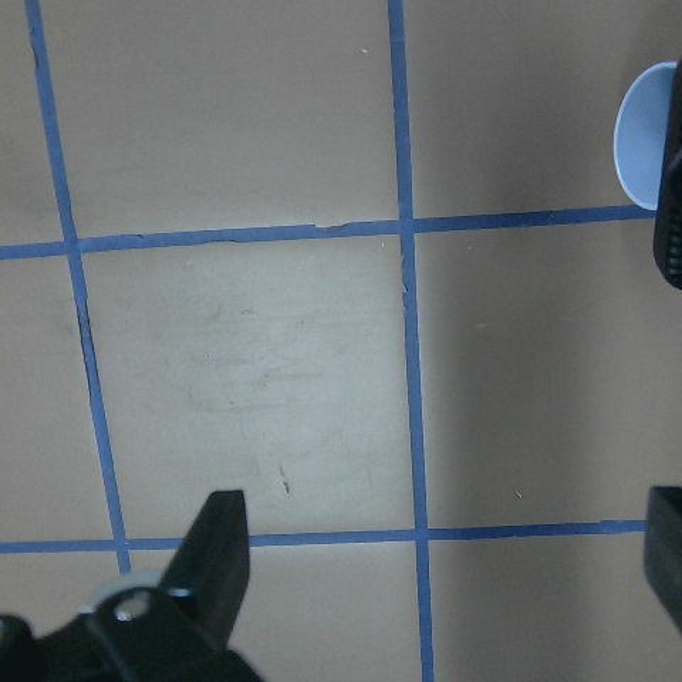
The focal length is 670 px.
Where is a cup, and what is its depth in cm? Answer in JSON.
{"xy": [640, 128], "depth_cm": 39.1}
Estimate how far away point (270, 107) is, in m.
0.449
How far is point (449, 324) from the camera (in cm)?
47.9
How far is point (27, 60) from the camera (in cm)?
44.8
